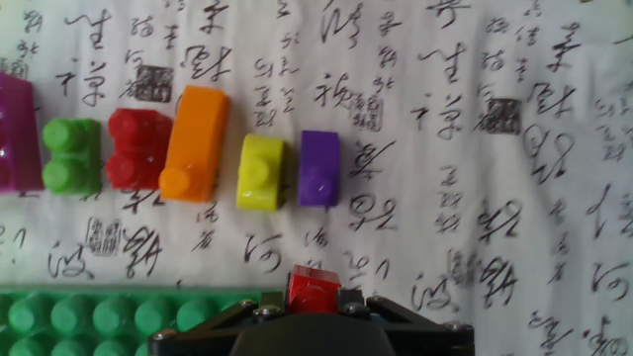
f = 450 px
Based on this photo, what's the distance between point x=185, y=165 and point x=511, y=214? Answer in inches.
10.7
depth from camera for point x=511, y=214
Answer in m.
0.384
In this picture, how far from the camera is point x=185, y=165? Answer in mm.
336
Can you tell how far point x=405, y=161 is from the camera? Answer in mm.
385
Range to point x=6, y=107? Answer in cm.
34.5
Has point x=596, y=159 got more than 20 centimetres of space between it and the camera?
yes
